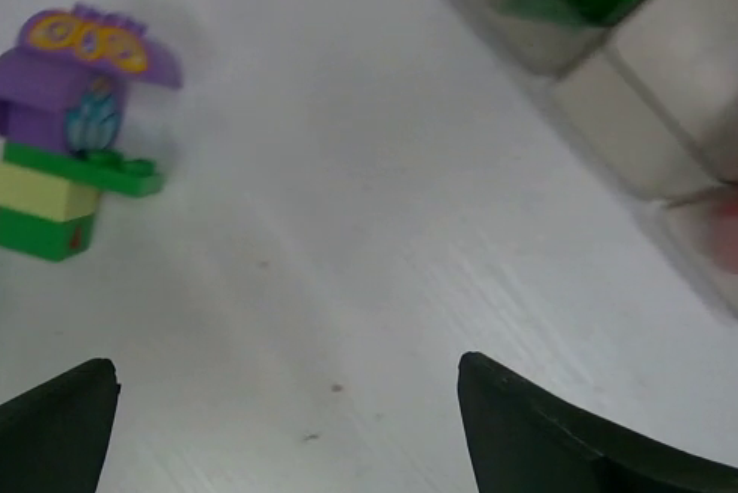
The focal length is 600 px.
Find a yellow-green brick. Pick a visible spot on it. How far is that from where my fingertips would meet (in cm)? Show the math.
Where the fingertips would meet: at (286, 369), depth ≈ 14.9 cm
Yellow-green brick: at (33, 186), depth ≈ 25.5 cm
Ahead = object depth - fingertip depth = 25.5 - 14.9 = 10.6 cm
Right of the fingertips ≈ -11.3 cm
Down from the fingertips ≈ -6.5 cm
Total distance = √(ahead² + right² + down²) = √(10.6² + (-11.3)² + (-6.5)²) = 16.8 cm
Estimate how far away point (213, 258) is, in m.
0.291
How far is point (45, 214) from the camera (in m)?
0.257
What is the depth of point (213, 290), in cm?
29.2
